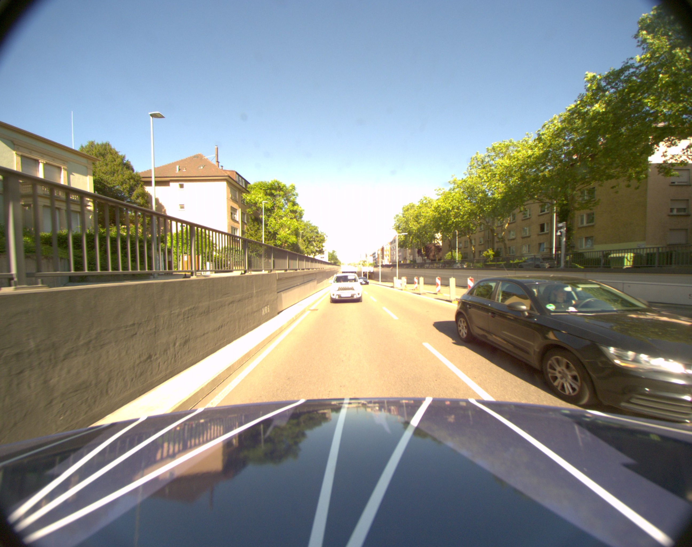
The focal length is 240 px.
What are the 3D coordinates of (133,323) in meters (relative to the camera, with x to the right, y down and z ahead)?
(-2.49, 0.55, 2.83)

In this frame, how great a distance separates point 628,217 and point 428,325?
3106cm

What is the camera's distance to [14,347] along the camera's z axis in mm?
1810

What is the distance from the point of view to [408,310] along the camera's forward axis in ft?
35.8

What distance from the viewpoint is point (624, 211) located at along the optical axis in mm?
24456

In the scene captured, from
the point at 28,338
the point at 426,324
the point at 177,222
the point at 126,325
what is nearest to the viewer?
the point at 28,338

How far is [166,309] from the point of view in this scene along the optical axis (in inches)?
132

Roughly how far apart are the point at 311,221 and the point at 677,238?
187ft

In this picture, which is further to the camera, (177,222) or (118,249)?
(177,222)

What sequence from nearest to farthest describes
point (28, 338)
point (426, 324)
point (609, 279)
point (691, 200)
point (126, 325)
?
1. point (28, 338)
2. point (126, 325)
3. point (426, 324)
4. point (609, 279)
5. point (691, 200)

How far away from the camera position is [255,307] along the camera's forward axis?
6.55 metres

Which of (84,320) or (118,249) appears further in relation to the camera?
(118,249)

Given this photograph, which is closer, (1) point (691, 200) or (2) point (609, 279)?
(2) point (609, 279)

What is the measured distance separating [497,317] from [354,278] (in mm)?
11265

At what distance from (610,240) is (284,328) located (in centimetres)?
3542

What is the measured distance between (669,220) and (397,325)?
108ft

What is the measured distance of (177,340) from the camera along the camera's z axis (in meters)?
3.57

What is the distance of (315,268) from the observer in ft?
71.1

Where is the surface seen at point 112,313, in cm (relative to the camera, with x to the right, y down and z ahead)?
(-251, 40, 260)

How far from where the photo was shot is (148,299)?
307 cm

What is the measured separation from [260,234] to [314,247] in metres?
23.5

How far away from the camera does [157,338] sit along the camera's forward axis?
3.20 metres

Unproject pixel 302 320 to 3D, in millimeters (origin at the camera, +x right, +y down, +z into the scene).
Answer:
(-1711, 1676, 9155)
